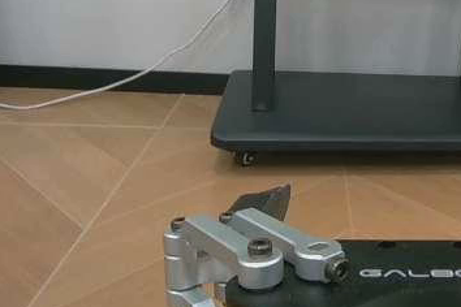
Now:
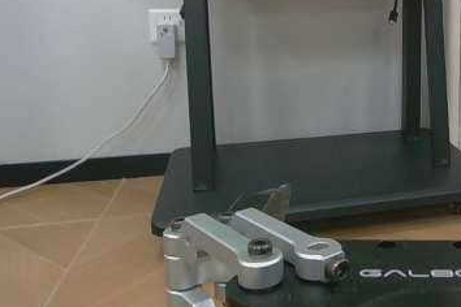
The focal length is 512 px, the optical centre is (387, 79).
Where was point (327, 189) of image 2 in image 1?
[383, 123]
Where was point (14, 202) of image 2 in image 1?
[82, 103]
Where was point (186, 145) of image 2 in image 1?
[248, 67]
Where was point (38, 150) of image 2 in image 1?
[106, 56]
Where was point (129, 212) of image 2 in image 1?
[189, 124]
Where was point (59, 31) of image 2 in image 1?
out of view
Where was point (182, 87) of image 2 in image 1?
[246, 10]
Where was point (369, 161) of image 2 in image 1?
[426, 102]
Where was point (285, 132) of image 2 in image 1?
[343, 65]
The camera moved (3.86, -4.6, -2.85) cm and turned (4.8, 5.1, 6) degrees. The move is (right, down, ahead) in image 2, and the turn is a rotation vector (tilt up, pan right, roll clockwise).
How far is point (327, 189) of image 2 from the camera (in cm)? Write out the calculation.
Same point in image 1: (383, 123)
Lens distortion: small
Without the rotation = (383, 123) rotated by (-4.8, -5.1, -6) degrees = (344, 169)
Parallax in y = 169 - 189 = -20 px
Pixels from centre = 169 - 79 = 90 px
Depth = (focal length * move down - pixels from centre * move ahead) / parallax = (512 * (-4.6) - 90 * (-2.85)) / (-20) = (-2355.2 - (-256.5)) / (-20) = -2098.7 / (-20) = 104.9 cm
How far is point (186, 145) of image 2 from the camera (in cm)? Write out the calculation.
Same point in image 1: (248, 67)
Lens distortion: small
Without the rotation = (248, 67) rotated by (-4.8, -5.1, -6) degrees = (199, 128)
Parallax in y = 128 - 145 = -17 px
Pixels from centre = 128 - 79 = 49 px
Depth = (focal length * move down - pixels from centre * move ahead) / parallax = (512 * (-4.6) - 49 * (-2.85)) / (-17) = (-2355.2 - (-139.65)) / (-17) = -2215.55 / (-17) = 130.3 cm
